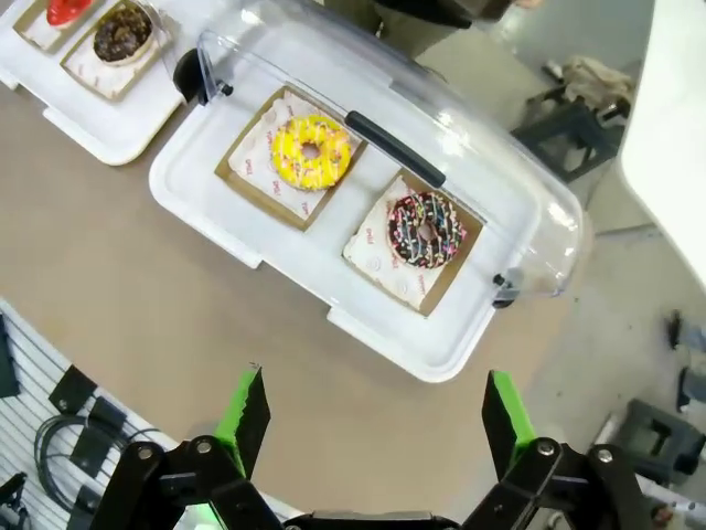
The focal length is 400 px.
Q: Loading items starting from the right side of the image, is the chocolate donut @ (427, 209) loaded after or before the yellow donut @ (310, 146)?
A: before
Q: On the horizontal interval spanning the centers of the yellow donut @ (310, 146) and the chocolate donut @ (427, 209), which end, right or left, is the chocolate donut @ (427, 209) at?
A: right
